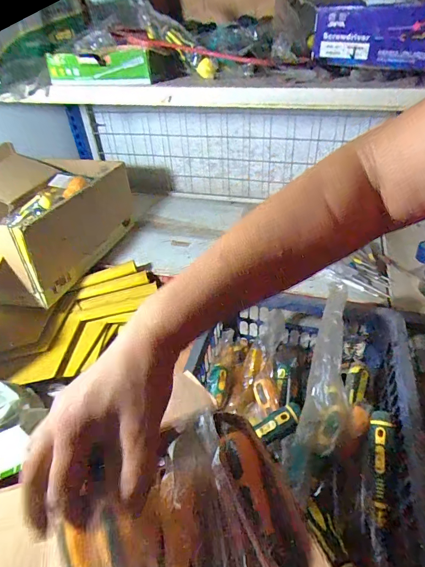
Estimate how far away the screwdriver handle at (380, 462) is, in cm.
45.2
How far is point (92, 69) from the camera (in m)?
0.550
